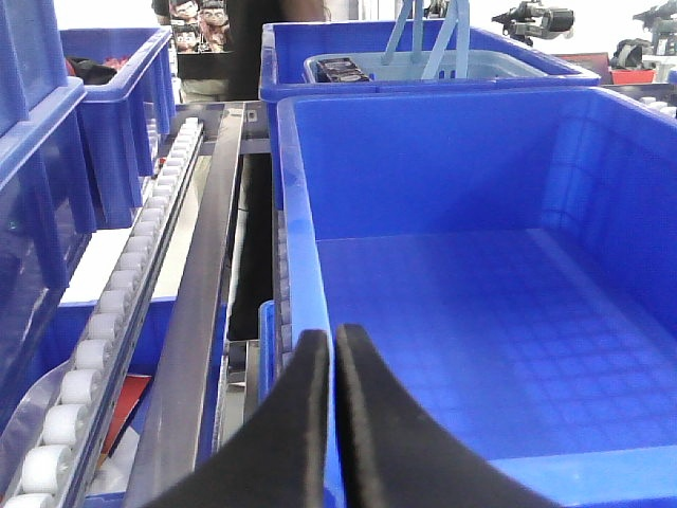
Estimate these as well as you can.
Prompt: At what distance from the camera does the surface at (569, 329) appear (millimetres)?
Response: About 456 millimetres.

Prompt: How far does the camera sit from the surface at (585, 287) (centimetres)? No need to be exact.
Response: 51 centimetres or so.

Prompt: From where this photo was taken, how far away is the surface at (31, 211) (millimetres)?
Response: About 451 millimetres.

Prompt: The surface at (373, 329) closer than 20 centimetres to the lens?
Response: Nope

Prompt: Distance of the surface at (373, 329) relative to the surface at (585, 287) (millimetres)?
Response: Around 219 millimetres.

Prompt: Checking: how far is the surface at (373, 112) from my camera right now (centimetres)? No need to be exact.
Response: Close to 52 centimetres.

